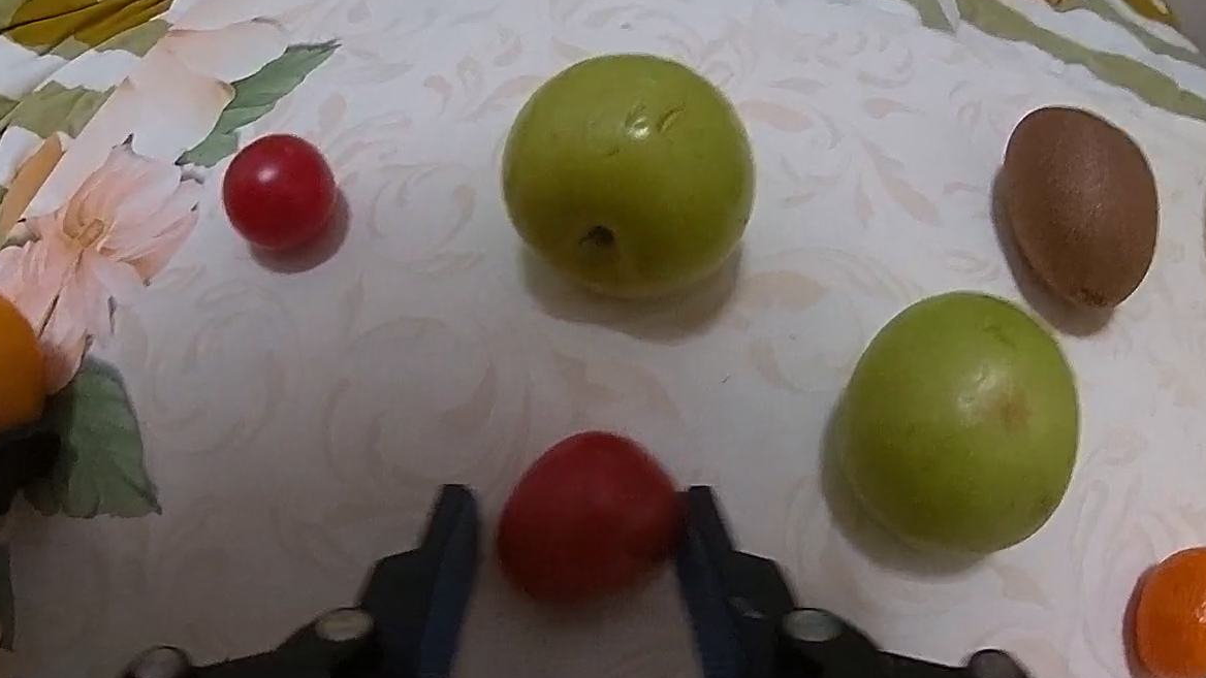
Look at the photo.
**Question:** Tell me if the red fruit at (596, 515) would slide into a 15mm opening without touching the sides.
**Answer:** No.

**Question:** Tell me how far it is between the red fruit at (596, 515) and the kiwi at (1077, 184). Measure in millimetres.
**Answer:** 146

